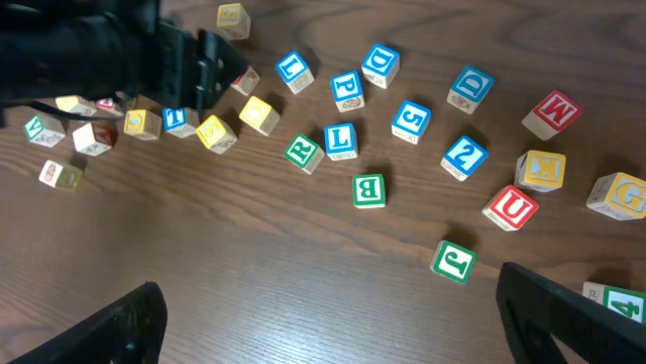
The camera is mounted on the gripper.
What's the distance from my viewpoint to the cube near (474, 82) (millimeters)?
317 mm
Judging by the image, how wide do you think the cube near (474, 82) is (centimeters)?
3.0 cm
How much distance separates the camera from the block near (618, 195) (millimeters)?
273 mm
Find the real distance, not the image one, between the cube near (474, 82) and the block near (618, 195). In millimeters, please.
154 mm
